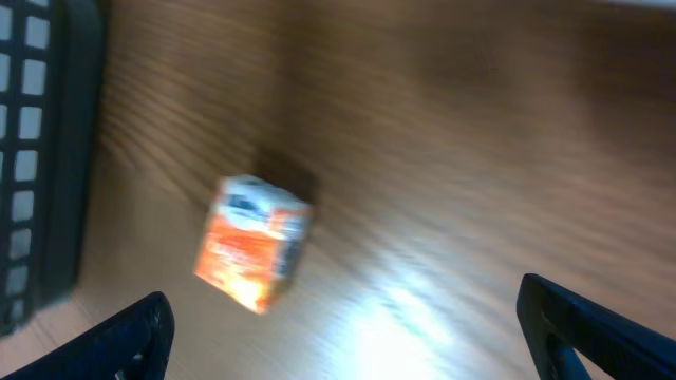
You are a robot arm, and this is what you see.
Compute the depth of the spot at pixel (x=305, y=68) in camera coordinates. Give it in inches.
8.5 in.
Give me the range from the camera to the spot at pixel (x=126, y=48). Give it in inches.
11.6 in.
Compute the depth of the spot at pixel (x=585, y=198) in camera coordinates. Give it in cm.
15.6 cm.
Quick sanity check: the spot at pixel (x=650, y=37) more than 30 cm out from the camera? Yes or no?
No.
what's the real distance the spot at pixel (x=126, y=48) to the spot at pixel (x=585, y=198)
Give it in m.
0.352 m.
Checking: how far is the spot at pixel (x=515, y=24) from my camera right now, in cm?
16.3 cm.
